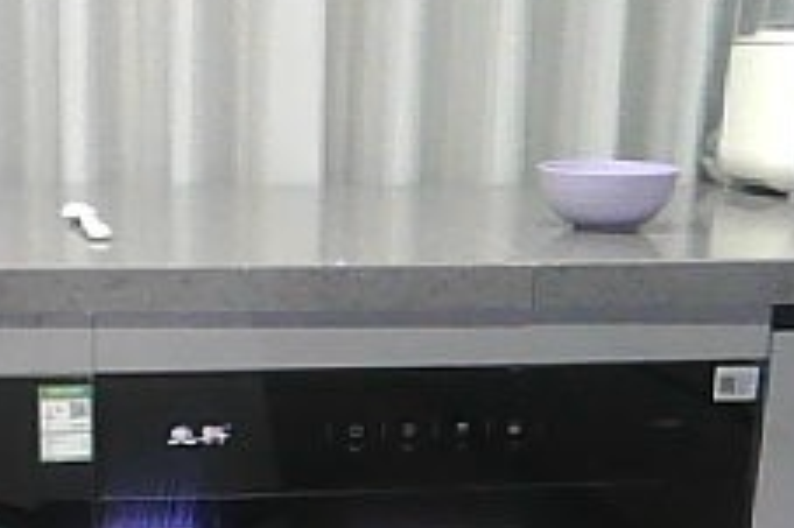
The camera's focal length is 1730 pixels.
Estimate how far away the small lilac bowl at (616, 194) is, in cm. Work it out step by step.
Actual span ≈ 11.4 cm
Endpoints: (543, 194), (669, 194)
Span in the image = 669 - 543 = 126 px
Depth = focal length · actual span / span in the image = 1730 · 11.4 / 126 = 156.5 cm
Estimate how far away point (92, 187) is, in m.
1.896
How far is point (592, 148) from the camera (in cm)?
205.2
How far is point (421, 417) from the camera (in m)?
1.456
